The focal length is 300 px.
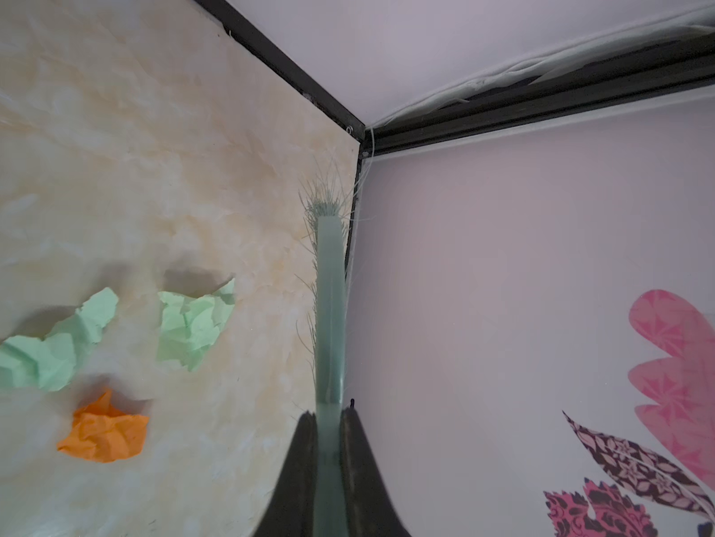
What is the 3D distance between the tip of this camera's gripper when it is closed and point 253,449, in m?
0.260

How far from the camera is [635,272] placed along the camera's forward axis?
306mm

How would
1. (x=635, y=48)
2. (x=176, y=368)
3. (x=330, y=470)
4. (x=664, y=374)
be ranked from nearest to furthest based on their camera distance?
1. (x=330, y=470)
2. (x=176, y=368)
3. (x=664, y=374)
4. (x=635, y=48)

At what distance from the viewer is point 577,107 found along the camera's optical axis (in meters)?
0.338

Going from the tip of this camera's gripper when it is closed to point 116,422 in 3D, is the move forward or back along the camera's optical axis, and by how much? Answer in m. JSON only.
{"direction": "forward", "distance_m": 0.096}

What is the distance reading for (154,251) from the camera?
217 mm

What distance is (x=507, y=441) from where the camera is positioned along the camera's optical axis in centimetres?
34.3

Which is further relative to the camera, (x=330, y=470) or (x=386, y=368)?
(x=386, y=368)

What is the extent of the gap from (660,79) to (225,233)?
41.8 cm

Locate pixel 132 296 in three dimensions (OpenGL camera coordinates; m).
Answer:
(-0.166, -0.019, -0.207)

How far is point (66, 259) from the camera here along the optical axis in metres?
0.176

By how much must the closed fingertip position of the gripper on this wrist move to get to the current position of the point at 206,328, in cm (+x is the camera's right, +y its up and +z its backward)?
(-11.6, 0.0, -14.6)

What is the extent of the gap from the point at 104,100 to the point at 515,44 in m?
0.388

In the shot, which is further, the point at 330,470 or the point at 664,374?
the point at 664,374

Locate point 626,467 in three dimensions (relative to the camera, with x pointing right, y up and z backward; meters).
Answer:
(0.229, -0.160, -0.293)

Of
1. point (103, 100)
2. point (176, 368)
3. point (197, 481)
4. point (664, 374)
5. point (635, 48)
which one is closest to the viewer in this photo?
point (103, 100)

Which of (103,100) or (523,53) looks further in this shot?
(523,53)

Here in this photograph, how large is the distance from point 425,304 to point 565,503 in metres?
0.218

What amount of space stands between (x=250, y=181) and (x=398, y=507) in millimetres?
406

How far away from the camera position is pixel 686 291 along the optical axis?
0.289 m

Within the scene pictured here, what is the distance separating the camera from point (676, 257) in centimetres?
29.4

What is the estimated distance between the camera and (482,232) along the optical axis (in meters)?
0.387

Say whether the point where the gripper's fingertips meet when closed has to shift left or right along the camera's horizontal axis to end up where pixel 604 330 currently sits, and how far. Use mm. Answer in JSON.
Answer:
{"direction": "right", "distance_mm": 241}

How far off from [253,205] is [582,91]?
0.352 m

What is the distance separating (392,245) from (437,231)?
6.8cm

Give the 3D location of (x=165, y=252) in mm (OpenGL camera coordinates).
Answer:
(-153, 12, -223)

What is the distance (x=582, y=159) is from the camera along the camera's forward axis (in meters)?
0.339
